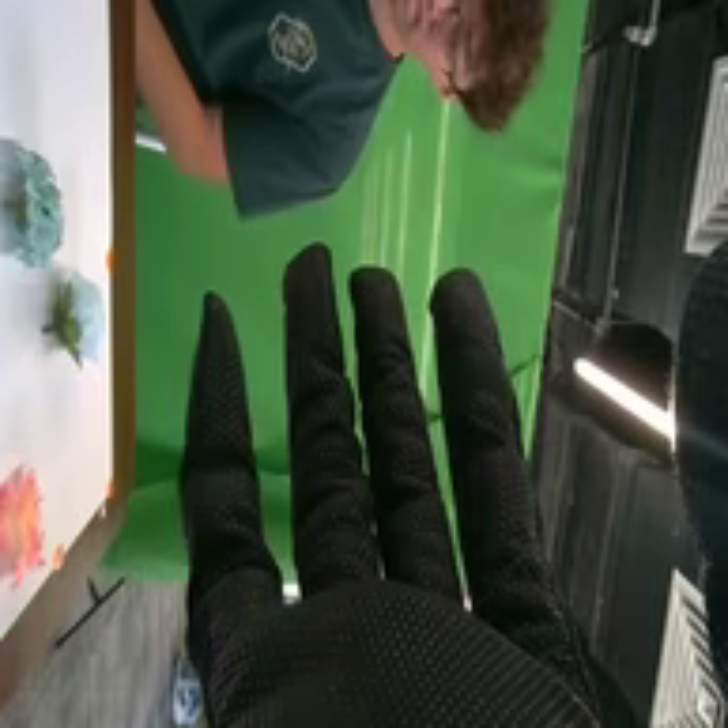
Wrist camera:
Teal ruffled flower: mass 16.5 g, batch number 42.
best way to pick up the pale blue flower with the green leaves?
gently, without crushing the petals
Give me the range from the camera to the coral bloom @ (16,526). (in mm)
304 millimeters
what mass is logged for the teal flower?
The teal flower's logged mass is 16.5 g.
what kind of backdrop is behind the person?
a green screen
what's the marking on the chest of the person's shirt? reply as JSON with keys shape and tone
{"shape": "hexagon", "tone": "light"}
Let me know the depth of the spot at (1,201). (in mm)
292 millimeters
